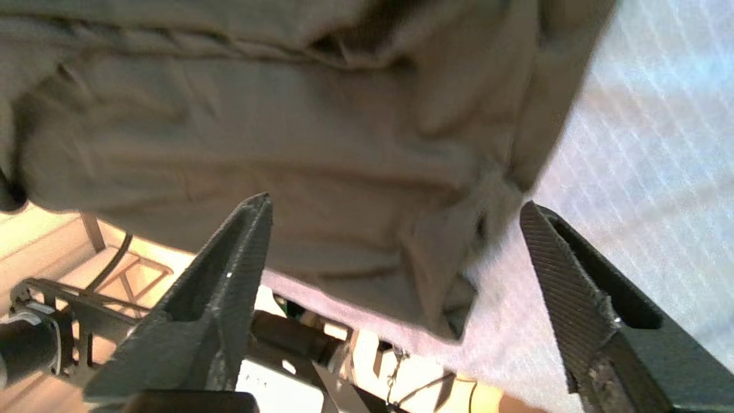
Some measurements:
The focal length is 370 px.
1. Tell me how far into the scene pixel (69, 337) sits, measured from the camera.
Around 46.3 cm.
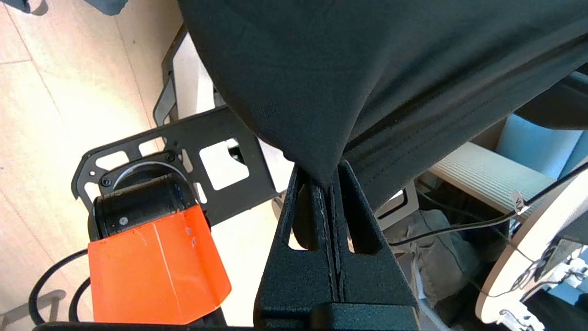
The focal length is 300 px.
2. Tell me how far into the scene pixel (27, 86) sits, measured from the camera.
Around 78.3 cm.
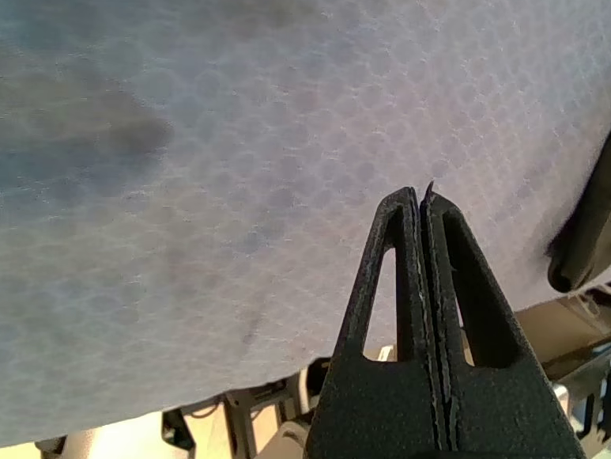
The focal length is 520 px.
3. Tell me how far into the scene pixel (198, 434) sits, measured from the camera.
Around 76.2 cm.
